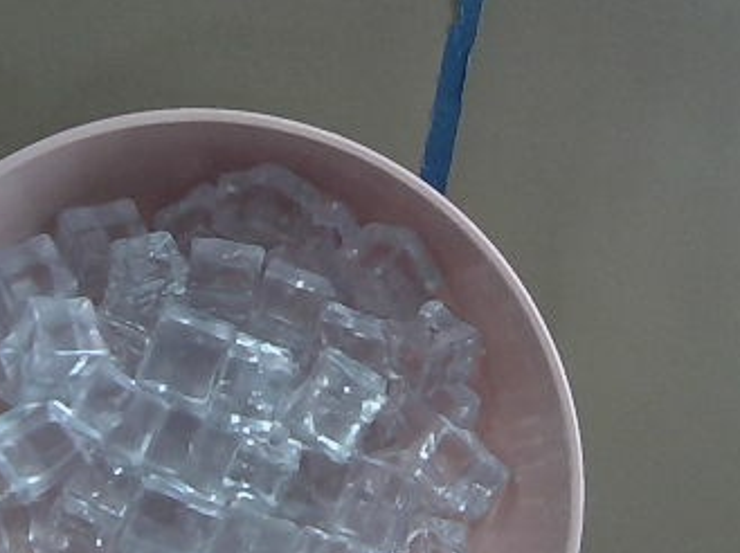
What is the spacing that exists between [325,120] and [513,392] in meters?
0.120

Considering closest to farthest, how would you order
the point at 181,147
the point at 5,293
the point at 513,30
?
the point at 181,147
the point at 5,293
the point at 513,30

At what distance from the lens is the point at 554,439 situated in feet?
0.943

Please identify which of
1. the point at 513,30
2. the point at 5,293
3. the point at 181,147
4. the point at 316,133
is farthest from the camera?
the point at 513,30

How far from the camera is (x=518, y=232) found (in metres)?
0.368

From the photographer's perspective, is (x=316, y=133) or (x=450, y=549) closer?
(x=316, y=133)

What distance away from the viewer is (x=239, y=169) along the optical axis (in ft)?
1.036

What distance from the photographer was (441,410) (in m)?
0.329

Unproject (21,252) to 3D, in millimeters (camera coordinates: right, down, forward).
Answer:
(-104, -7, 313)

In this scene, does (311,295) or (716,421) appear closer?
(311,295)

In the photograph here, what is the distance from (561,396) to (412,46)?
0.486 feet

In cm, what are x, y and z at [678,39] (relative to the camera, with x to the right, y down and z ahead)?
(11.0, -8.5, 36.4)

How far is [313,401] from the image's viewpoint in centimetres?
31.4

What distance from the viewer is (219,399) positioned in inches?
12.31

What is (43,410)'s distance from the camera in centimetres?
30.9

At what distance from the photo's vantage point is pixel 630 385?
1.217 ft

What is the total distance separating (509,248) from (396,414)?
0.079m

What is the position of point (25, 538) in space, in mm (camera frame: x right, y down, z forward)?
(-104, 79, 325)

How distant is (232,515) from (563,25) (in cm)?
20.0

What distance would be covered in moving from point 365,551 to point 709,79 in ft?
0.659

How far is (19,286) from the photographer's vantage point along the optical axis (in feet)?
1.027

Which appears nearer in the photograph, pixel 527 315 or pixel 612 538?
pixel 527 315

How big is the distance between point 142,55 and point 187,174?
0.071 meters
